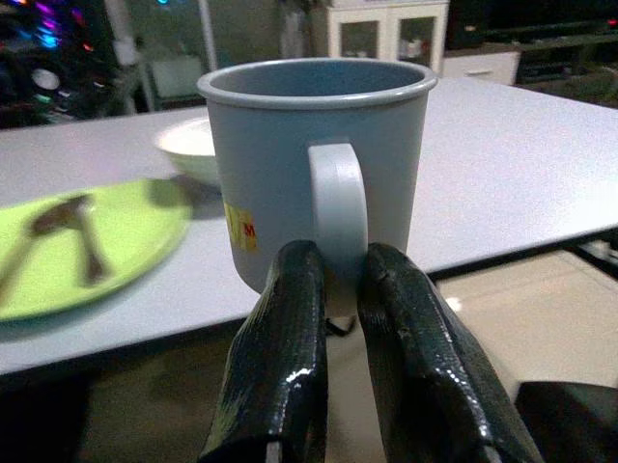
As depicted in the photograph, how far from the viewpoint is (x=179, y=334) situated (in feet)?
0.829

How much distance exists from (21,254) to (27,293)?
68 millimetres

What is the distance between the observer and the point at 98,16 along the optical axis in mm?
1144

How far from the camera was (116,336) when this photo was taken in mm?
249

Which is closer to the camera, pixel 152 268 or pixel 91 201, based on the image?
pixel 152 268

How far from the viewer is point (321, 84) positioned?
17.0 centimetres

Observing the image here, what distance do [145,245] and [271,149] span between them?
0.826 feet

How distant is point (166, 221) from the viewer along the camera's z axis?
0.361m

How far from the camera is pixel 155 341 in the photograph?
24.9cm

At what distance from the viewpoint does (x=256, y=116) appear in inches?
4.41

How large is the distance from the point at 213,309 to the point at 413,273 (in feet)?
0.699

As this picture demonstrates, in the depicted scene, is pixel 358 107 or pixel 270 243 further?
pixel 270 243

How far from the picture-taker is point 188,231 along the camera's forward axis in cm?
35.1

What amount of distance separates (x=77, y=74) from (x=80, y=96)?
0.070m

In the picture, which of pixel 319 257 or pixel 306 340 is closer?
pixel 306 340

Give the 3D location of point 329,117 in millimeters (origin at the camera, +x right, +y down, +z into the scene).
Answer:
(5, -30, 105)

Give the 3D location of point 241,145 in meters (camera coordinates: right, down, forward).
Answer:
(-0.021, -0.026, 0.121)
